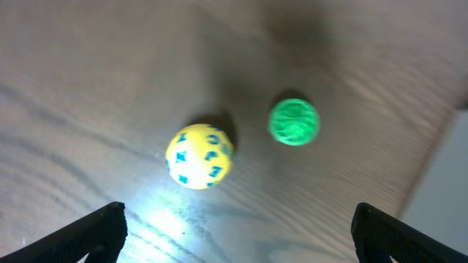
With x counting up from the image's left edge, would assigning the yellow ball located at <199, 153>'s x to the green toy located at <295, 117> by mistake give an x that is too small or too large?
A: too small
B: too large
A

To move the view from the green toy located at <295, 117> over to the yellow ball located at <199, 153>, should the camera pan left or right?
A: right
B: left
B

